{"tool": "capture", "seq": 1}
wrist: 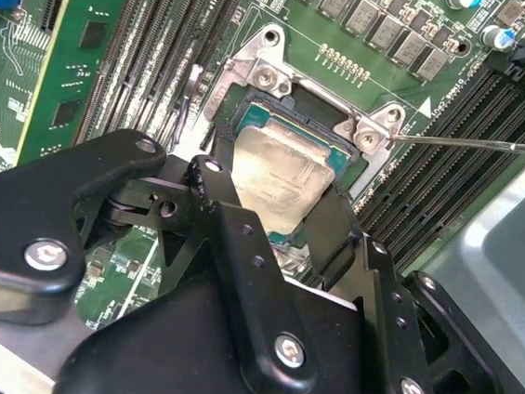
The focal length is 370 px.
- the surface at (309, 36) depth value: 132 mm
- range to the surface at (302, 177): 145 mm
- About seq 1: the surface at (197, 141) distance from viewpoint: 150 mm
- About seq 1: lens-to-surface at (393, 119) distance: 147 mm
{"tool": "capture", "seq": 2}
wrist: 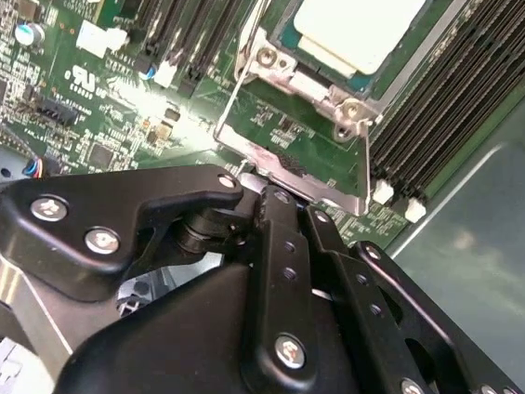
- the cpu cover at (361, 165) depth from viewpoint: 185 mm
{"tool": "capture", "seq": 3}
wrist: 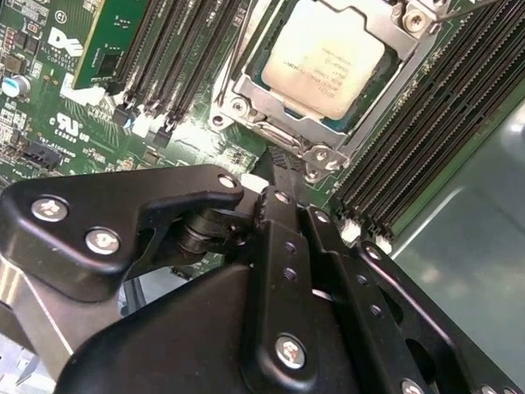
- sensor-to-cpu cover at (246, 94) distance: 167 mm
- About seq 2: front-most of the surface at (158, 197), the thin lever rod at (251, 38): the surface at (158, 197)
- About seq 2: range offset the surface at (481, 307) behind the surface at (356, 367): 128 mm
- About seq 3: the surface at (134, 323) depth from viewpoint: 61 mm
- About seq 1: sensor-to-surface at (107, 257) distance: 182 mm
